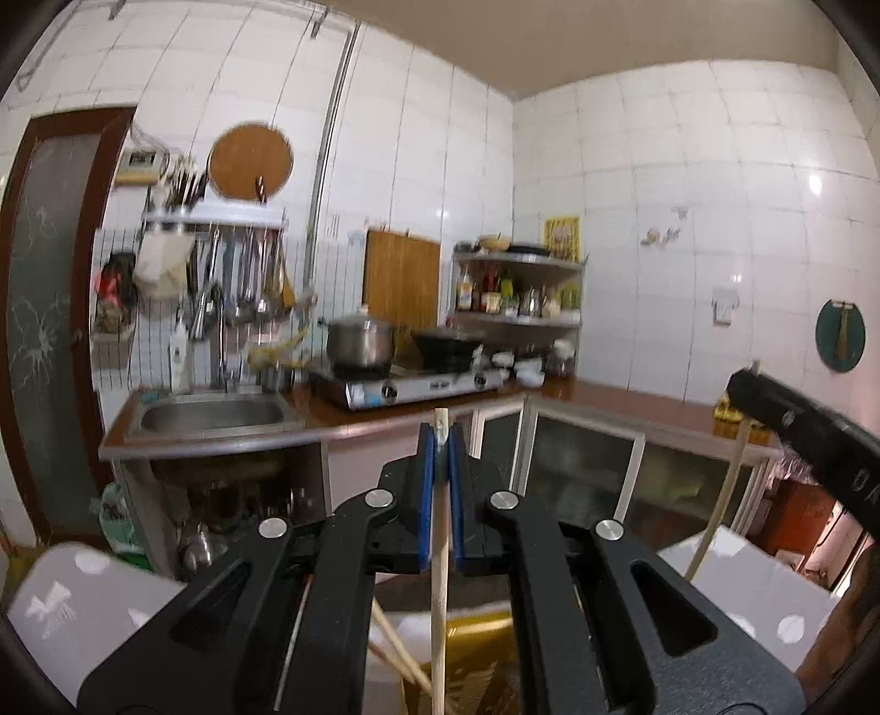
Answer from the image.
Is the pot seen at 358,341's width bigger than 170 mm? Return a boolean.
true
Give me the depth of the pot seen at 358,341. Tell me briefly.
1118 mm, roughly.
